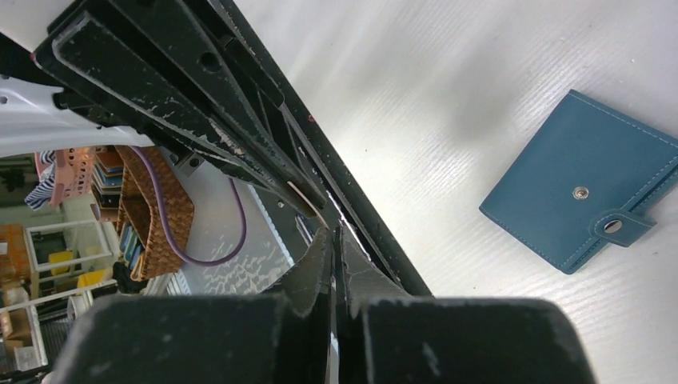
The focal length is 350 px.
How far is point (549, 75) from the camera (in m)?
0.244
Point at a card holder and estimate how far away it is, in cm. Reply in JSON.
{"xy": [592, 172], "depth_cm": 22.4}
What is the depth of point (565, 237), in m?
0.239
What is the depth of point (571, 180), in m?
0.232
